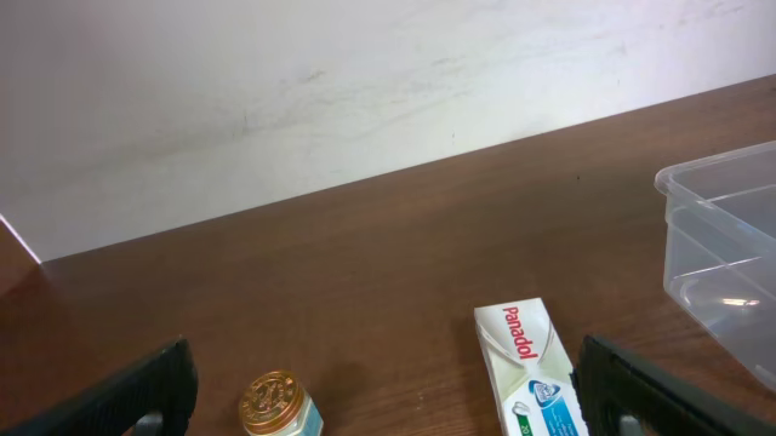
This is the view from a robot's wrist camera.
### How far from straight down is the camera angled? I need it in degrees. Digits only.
61

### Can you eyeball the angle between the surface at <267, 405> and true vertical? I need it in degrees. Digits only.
87

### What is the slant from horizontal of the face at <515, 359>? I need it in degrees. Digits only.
2

